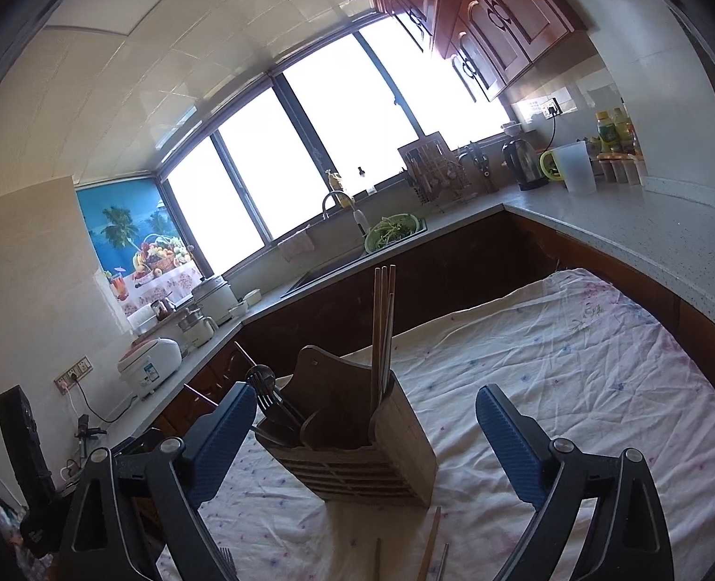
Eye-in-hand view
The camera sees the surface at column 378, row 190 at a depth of 1.71 m.
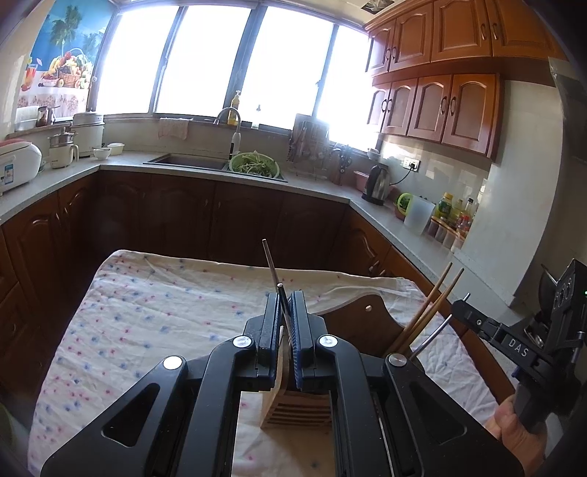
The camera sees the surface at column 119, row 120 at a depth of 1.24 m.
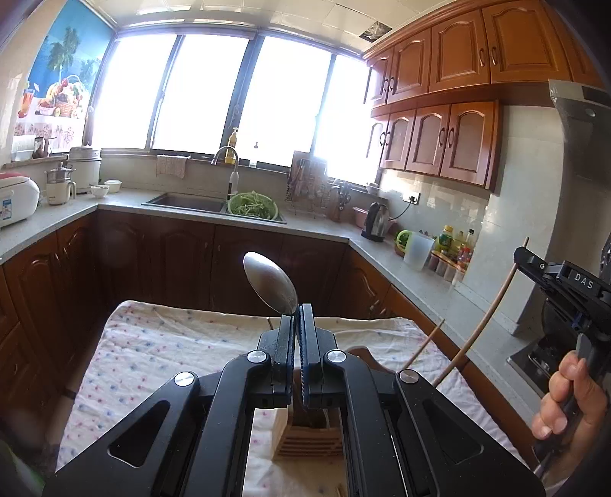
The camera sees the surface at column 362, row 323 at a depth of 0.58 m.
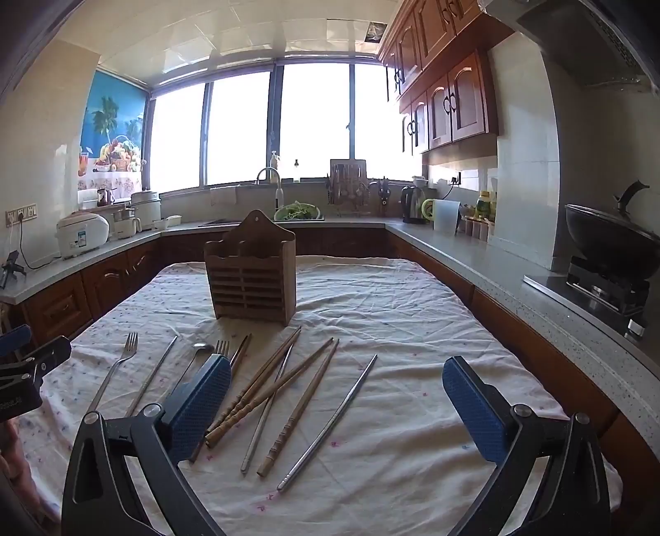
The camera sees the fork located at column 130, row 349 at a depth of 0.30 m.
